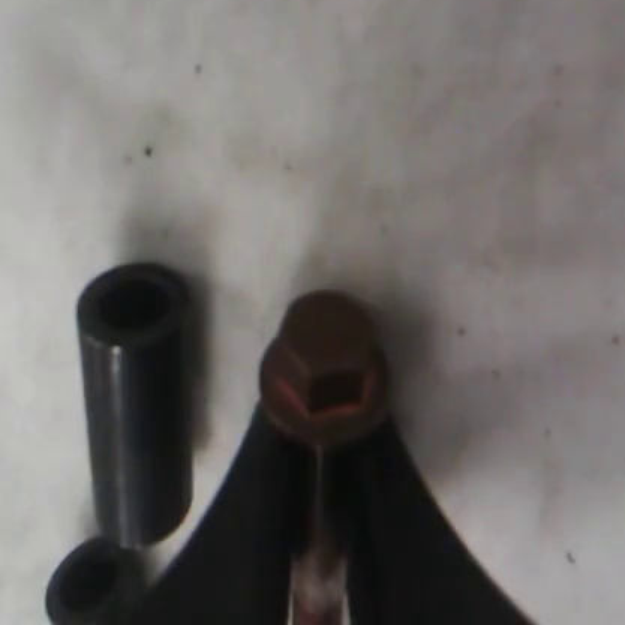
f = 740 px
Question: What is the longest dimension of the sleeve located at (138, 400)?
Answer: 4.0 centimeters

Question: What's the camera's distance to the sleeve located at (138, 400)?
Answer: 9.3 centimeters

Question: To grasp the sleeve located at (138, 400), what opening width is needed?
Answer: 1.4 centimeters

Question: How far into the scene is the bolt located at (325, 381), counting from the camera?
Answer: 8.5 centimeters

